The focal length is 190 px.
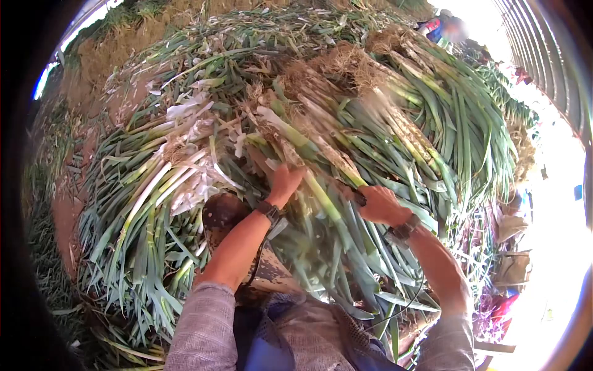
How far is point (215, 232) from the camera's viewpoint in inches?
14.33

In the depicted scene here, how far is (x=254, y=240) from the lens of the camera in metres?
0.37

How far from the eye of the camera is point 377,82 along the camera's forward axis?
1.752 feet

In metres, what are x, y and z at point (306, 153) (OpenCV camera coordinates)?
(-0.011, -0.105, 0.568)

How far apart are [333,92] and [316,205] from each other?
0.39m

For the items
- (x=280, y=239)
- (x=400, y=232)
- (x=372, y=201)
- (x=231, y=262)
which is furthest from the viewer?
(x=280, y=239)

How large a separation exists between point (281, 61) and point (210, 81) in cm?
54.1

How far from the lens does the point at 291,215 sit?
0.84m

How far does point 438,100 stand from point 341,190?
0.49 meters

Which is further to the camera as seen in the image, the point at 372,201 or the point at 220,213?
the point at 372,201

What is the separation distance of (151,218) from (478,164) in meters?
1.23

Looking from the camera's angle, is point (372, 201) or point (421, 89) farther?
point (421, 89)

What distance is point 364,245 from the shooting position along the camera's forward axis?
464mm

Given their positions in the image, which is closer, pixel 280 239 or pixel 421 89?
pixel 421 89

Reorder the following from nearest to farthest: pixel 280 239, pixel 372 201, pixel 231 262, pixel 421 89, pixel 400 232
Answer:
pixel 231 262, pixel 400 232, pixel 372 201, pixel 421 89, pixel 280 239

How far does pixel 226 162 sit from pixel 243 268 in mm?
588

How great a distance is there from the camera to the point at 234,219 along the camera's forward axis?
393mm

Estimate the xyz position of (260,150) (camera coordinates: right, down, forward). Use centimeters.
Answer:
(-15.6, -12.2, 58.4)

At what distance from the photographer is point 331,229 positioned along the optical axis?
1.661ft

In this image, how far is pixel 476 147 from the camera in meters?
0.47

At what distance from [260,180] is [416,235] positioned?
2.289 feet

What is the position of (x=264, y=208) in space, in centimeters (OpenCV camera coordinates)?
(-9.5, 4.2, 39.4)

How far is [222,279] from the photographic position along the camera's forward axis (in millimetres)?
285
